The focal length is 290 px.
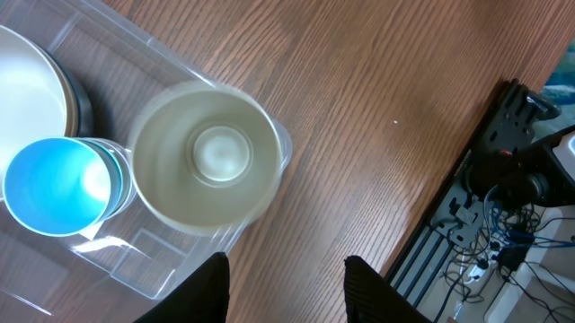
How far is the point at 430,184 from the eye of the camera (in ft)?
1.397

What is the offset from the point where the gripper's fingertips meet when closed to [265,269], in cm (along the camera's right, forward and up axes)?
(-3.1, 30.1, -11.2)

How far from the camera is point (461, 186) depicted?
0.401 meters

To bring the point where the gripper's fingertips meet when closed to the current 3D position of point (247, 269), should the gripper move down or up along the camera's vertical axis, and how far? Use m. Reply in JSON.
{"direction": "down", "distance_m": 0.111}

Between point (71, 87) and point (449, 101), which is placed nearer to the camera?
point (71, 87)

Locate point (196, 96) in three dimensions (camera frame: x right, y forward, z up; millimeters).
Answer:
(-60, 189, 43)

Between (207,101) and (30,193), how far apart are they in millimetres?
165

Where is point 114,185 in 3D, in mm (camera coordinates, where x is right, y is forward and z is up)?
(-141, 234, -18)

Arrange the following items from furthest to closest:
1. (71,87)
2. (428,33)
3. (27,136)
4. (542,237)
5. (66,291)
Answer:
(542,237) > (428,33) > (66,291) > (27,136) > (71,87)

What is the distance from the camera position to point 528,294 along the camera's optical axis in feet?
3.970

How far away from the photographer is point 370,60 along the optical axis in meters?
0.406

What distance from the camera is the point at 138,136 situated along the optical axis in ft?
0.588

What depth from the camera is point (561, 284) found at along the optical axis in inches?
44.93

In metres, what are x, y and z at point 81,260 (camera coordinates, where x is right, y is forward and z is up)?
(-0.261, 0.362, -0.123)

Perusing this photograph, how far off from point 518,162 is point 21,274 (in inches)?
22.96

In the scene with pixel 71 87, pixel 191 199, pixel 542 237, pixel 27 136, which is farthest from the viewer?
pixel 542 237

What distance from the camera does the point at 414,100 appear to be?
41.8 centimetres

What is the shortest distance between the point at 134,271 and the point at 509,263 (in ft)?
5.227

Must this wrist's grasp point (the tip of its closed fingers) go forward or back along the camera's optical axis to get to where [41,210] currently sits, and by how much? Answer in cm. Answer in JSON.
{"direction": "forward", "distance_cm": 13.7}

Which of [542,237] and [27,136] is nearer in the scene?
[27,136]

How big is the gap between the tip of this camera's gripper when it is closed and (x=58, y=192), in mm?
250

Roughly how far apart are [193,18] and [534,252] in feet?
5.352

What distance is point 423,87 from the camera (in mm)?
419

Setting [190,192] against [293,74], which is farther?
[293,74]

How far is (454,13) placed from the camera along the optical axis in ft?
1.384

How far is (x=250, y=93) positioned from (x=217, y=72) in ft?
0.162

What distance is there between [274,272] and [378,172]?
201 mm
